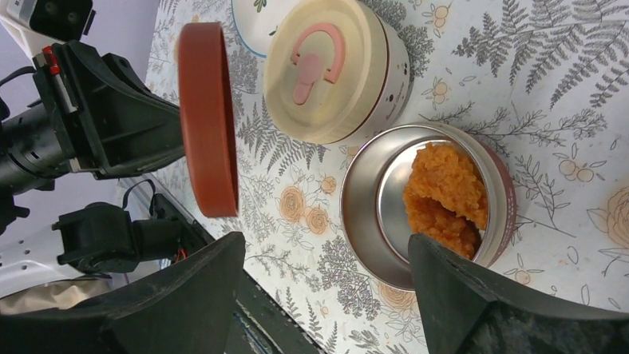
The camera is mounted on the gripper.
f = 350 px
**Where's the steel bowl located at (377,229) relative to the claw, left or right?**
Should be right.

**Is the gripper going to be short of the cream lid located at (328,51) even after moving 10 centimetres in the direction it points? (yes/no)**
Yes.

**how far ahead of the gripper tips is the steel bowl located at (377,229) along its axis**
Estimated 80 millimetres.

